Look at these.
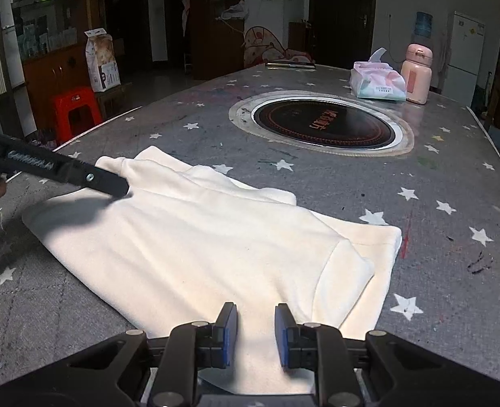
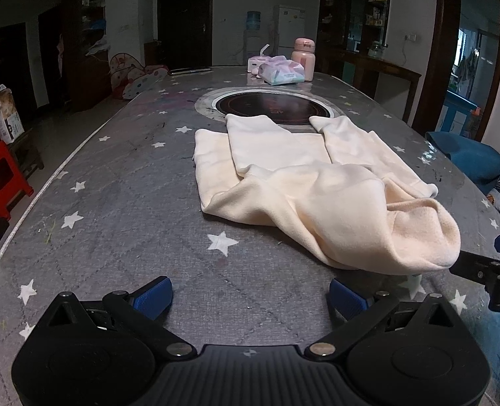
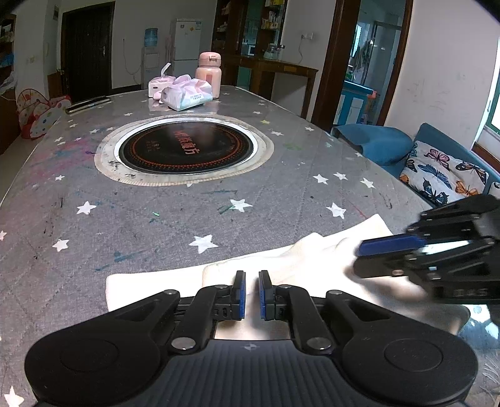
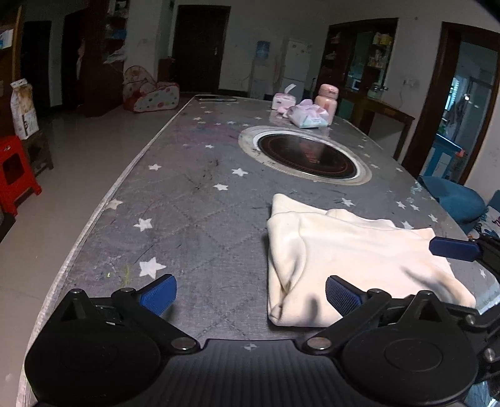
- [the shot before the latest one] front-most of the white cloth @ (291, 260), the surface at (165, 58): the white cloth @ (291, 260)
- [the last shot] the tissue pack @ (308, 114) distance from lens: 63.9 centimeters
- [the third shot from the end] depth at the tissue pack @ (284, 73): 62.7 centimeters
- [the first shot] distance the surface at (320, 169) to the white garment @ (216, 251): 18.9 centimeters
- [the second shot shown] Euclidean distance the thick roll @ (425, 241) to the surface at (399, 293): 6.2 centimeters
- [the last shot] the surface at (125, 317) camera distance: 7.0 centimeters
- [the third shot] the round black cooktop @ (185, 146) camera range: 36.6 centimeters
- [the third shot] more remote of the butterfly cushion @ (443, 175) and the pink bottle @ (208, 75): the butterfly cushion
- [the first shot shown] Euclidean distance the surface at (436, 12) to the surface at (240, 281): 493.1 centimeters
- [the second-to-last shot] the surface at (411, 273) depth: 12.9 centimeters
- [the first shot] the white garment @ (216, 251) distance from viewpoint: 18.4 centimeters
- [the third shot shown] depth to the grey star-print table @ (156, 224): 21.6 centimeters
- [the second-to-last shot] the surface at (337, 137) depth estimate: 118.1 centimeters
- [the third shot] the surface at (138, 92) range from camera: 68.0 centimeters
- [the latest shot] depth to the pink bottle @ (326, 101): 70.7 centimeters
